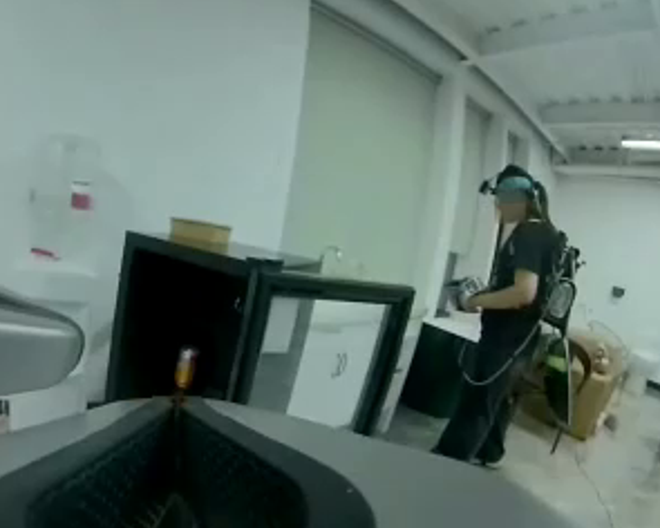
<question>Could you estimate how far the mini fridge at x=153, y=307 is from the camera in m?</question>
<answer>about 0.76 m</answer>
<question>the depth at pixel x=146, y=126 in m?</question>
<answer>about 1.22 m</answer>
<question>Tell me the distance between the camera and pixel x=50, y=153. Answer in m.</question>
<answer>about 0.81 m</answer>
